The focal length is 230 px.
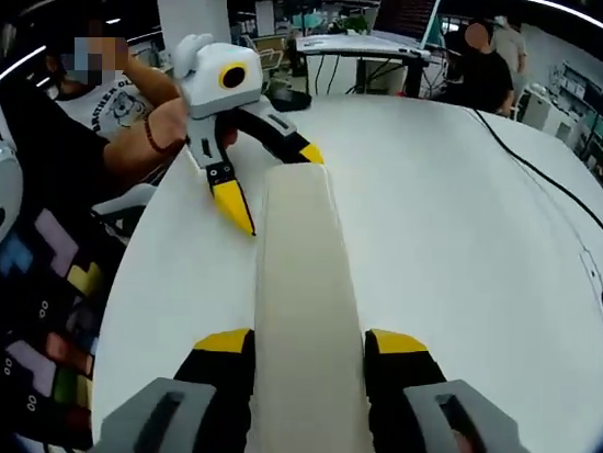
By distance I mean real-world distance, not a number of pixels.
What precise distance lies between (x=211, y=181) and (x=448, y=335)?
8.58 inches

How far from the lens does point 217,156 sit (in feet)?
0.617

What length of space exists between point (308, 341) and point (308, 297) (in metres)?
0.024

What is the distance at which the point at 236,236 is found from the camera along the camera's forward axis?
197 millimetres

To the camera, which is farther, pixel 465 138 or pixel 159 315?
pixel 465 138

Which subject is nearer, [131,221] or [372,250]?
[372,250]

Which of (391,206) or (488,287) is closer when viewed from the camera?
(488,287)

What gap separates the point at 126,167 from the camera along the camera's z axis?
1.066 ft

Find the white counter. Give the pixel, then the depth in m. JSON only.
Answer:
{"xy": [469, 250], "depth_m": 0.166}

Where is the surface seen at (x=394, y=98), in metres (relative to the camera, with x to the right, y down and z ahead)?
(0.196, -0.278, 0.414)

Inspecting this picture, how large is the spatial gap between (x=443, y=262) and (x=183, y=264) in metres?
0.220

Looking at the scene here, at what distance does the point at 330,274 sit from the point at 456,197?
183 millimetres

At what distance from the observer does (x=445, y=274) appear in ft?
0.509

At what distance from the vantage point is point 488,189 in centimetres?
21.6

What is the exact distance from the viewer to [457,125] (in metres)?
0.334

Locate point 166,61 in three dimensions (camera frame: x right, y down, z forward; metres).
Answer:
(-2.297, -2.735, 2.626)

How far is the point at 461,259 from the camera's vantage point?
0.162 meters

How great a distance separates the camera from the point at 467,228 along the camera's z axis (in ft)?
0.597
